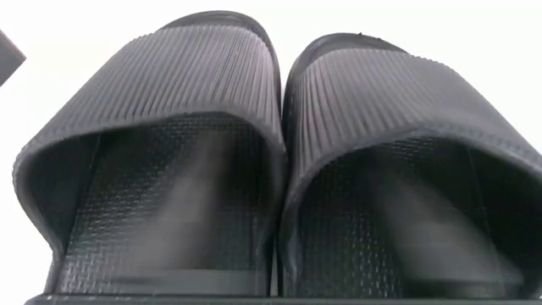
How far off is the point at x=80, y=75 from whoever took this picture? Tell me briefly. It's about 213mm away.
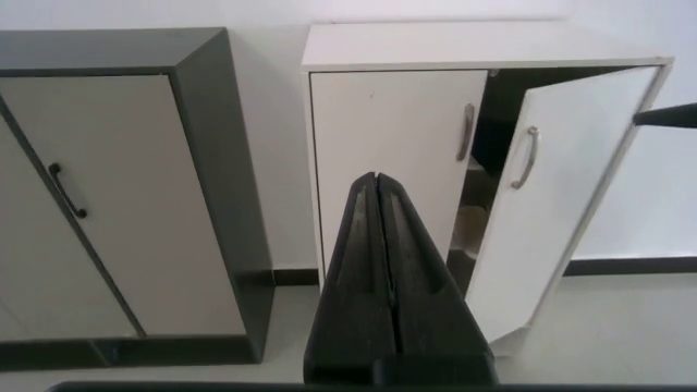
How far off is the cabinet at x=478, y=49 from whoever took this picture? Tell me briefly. It's about 527mm away.
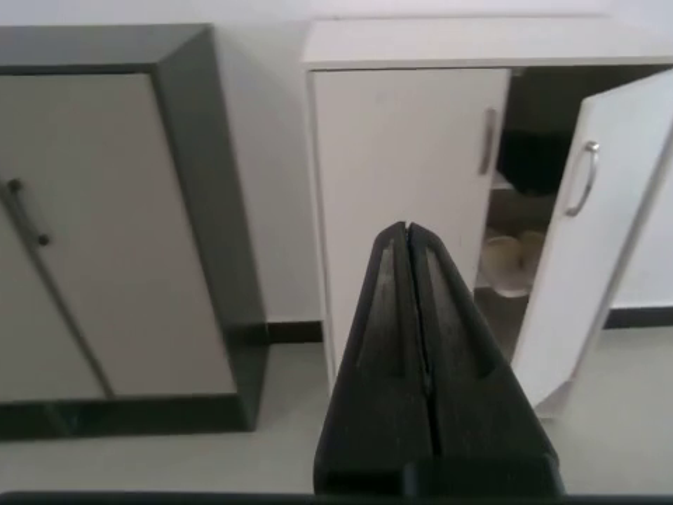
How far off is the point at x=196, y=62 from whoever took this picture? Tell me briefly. It's about 686mm away.
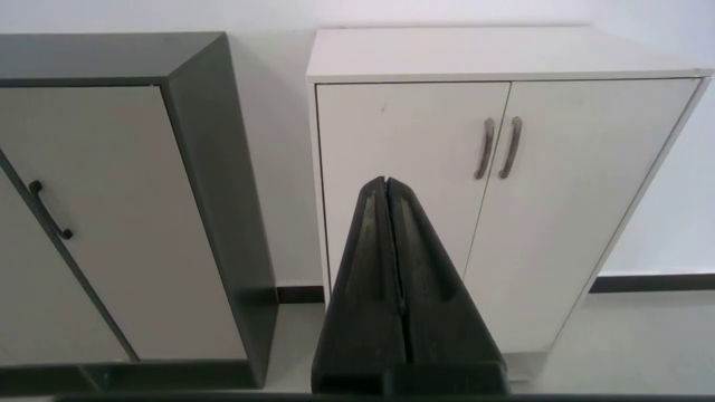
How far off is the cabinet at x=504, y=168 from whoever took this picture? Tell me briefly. It's about 520mm away.
